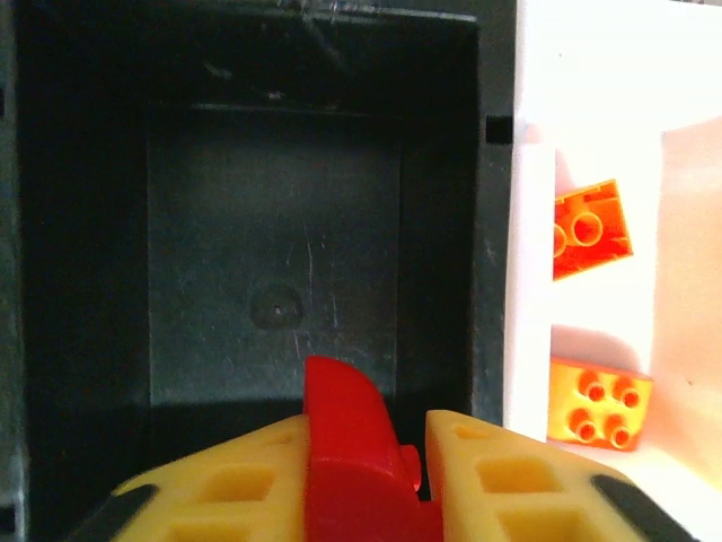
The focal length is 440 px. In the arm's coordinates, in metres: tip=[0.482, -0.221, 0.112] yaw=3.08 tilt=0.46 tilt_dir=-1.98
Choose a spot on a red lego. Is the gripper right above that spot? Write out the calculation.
Red lego: at (348, 446)
Spot straight below the gripper: (373, 432)
Error right in the image ≈ -0.007 m
Error up in the image ≈ 0.007 m, after correcting for the viewing angle (in raw pixels, the point is below the landing spot)
Image right, in the arm's axes = (cos(yaw), sin(yaw)) = (cos(3.08), sin(3.08)) = (-0.998, 0.062)
Image up, in the arm's axes = (-sin(yaw), cos(yaw)) = (-0.062, -0.998)
Move = error right * image right + error up * image up = -0.007 * (-0.998, 0.062) + 0.007 * (-0.062, -0.998) = (0.007, -0.007) m
Target = tip + move = (0.482, -0.221) + (0.007, -0.007) = (0.489, -0.228) m
Distance to move = sqrt(0.007^2 + (-0.007)^2) = 0.010 m
Lined up (within 0.02 m)? 0.010 < 0.02, so yes
